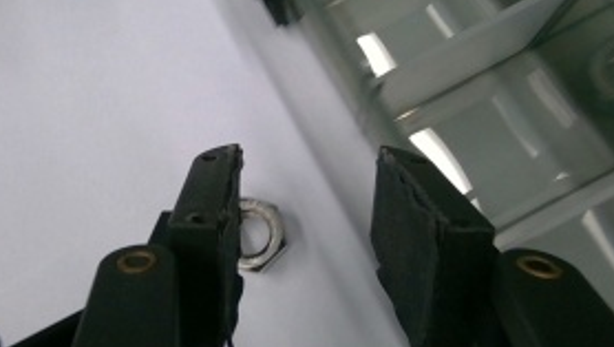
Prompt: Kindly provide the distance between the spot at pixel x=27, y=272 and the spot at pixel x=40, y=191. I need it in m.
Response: 0.028m.

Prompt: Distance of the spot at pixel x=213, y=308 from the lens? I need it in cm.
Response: 7.3cm.

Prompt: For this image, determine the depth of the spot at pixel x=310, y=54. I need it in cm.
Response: 16.7cm.

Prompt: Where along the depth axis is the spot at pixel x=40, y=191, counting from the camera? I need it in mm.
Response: 160mm.

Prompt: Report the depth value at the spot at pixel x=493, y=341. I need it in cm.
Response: 7.2cm.

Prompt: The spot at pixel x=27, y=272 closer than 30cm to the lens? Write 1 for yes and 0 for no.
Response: 1

